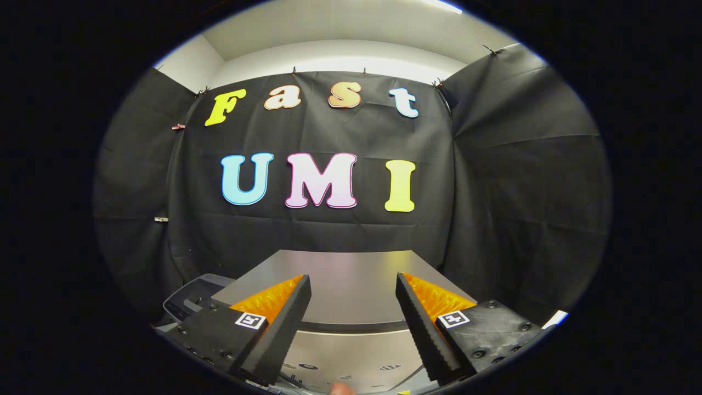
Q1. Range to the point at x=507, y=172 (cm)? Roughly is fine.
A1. 60cm

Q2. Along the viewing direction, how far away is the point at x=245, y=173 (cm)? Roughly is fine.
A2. 82cm

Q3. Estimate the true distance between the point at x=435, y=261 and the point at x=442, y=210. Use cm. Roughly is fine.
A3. 34cm

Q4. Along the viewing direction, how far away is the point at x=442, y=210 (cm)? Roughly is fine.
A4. 92cm

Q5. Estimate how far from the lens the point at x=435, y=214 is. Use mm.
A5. 922mm

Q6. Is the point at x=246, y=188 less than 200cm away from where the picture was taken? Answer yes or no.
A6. yes

